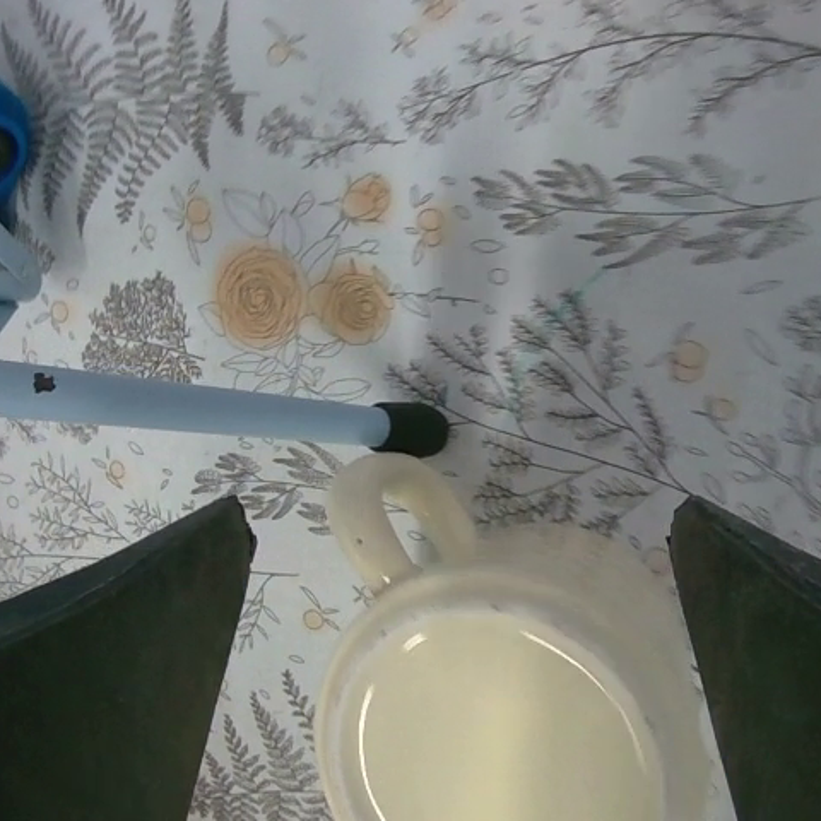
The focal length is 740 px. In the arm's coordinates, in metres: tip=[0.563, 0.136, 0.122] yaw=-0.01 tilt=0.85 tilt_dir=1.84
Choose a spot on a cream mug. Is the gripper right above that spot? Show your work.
Cream mug: pixel (512, 708)
Going straight down, the gripper lands at: (558, 451)
Gap right in the image: about 0.006 m, after correcting for the viewing angle (in raw pixels, the point is left of the landing spot)
Gap up in the image: about -0.052 m
Image right, in the arm's axes = (cos(yaw), sin(yaw)) = (cos(-0.01), sin(-0.01)) = (1.000, -0.010)
Image up, in the arm's axes = (-sin(yaw), cos(yaw)) = (0.010, 1.000)
Move = gap right * image right + gap up * image up = 0.006 * (1.000, -0.010) + (-0.052) * (0.010, 1.000) = (0.005, -0.052) m
Goal = tip + move = (0.563, 0.136) + (0.005, -0.052) = (0.568, 0.084) m
Distance to move = sqrt(0.005^2 + (-0.052)^2) = 0.052 m
Lined up (within 0.02 m)? 0.052 >= 0.02, so no
